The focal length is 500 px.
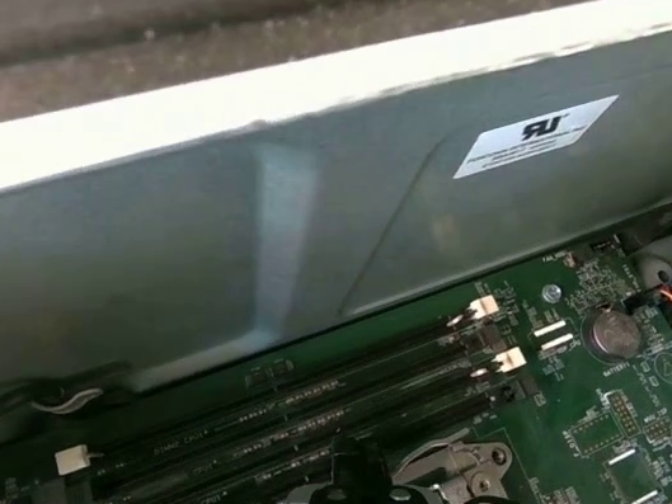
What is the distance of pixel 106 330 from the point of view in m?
0.117

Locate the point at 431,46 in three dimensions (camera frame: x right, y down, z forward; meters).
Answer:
(0.009, -0.019, 0.046)

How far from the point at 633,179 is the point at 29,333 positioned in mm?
173

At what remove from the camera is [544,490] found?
17.6 cm

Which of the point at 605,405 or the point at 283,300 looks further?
the point at 605,405

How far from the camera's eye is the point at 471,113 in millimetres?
79

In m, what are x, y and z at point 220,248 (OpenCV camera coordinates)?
(-0.023, -0.001, 0.098)

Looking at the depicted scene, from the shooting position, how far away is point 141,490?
155mm

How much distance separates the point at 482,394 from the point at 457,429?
16 mm

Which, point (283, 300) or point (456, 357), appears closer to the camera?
point (283, 300)

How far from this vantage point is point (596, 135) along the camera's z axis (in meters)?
0.110

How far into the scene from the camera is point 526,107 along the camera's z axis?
8.4 centimetres

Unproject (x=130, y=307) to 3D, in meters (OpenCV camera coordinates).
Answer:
(-0.046, 0.012, 0.110)

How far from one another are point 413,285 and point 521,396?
0.172 feet

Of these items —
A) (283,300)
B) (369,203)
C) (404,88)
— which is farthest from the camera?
(283,300)

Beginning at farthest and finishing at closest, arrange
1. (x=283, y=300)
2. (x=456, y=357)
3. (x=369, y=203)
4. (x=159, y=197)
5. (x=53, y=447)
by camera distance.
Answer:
(x=456, y=357) → (x=53, y=447) → (x=283, y=300) → (x=369, y=203) → (x=159, y=197)

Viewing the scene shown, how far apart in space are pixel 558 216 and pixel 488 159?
84 mm

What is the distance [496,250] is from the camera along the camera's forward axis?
0.182 meters

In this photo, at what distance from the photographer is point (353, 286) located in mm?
149

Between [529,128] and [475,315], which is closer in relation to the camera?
[529,128]

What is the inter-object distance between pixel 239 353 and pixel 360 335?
45 mm

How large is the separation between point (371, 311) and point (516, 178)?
0.089 metres

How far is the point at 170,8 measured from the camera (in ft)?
0.133
